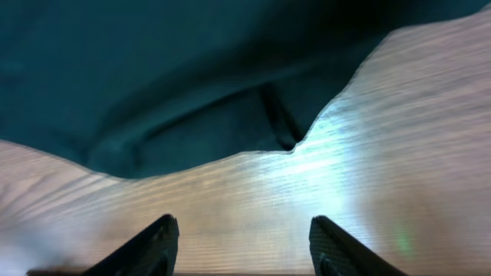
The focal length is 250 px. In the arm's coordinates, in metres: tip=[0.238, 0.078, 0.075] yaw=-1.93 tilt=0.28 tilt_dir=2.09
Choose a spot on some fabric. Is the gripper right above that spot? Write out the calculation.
Fabric: at (154, 85)
Spot straight below the gripper: (267, 117)
Gap right in the image ~ -0.077 m
Gap up in the image ~ 0.013 m
Image right, in the arm's axes = (cos(yaw), sin(yaw)) = (cos(-1.93), sin(-1.93)) = (-0.352, -0.936)
Image up, in the arm's axes = (-sin(yaw), cos(yaw)) = (0.936, -0.352)
Move = gap right * image right + gap up * image up = -0.077 * (-0.352, -0.936) + 0.013 * (0.936, -0.352) = (0.039, 0.067) m
Target = tip + move = (0.238, 0.078) + (0.039, 0.067) = (0.277, 0.145) m
Length of the move = sqrt(0.039**2 + 0.067**2) = 0.078 m
Lined up (within 0.02 m)? 0.078 >= 0.02, so no
